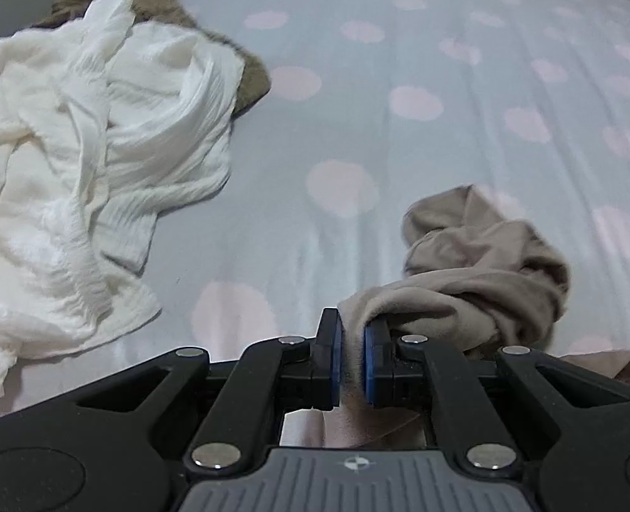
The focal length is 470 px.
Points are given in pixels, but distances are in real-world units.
(1) If I drew a straight line from point x=450, y=412 to point x=399, y=192, how long would it be?
Solution: ~14.9 inches
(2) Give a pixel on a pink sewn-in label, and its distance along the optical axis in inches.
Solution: no pink sewn-in label in view
(3) Let me check the distance from point x=6, y=334 to point x=406, y=129.
Solution: ~17.2 inches
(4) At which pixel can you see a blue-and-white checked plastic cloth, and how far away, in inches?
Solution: no blue-and-white checked plastic cloth in view
(5) Is a crumpled white garment in the frame? Return a boolean.
Solution: true
